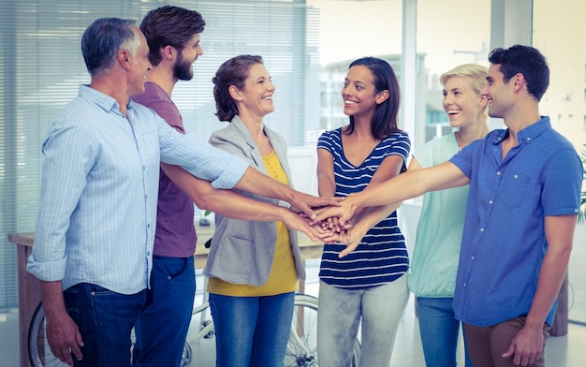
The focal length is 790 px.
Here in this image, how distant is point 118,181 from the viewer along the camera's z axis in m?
2.05

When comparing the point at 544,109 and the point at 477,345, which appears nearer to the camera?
the point at 477,345

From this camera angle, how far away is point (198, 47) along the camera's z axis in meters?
2.78

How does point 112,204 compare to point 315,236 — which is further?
point 315,236

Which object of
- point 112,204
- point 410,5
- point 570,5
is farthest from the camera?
point 410,5

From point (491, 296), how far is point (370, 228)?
0.54m

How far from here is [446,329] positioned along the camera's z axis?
2.58 m

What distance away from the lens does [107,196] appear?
6.72ft

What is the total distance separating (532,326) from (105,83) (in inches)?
52.2

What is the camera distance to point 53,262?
77.7 inches

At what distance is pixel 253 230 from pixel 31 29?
172 inches

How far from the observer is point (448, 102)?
8.89 ft

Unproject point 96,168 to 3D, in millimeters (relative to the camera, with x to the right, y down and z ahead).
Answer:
(-502, -40, 2033)

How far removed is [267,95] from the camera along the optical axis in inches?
110

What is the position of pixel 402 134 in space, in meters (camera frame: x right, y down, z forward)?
(0.38, -0.17, 2.77)

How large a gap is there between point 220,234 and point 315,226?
329mm

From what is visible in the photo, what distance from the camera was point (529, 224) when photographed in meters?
2.19

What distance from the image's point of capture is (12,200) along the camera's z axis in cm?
634

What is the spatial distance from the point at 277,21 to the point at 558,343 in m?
3.74

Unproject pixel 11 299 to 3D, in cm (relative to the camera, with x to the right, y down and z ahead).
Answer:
(-225, 93, 636)

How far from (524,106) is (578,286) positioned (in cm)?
391

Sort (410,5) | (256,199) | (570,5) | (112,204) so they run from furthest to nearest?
(410,5)
(570,5)
(256,199)
(112,204)

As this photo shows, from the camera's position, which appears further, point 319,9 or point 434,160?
point 319,9
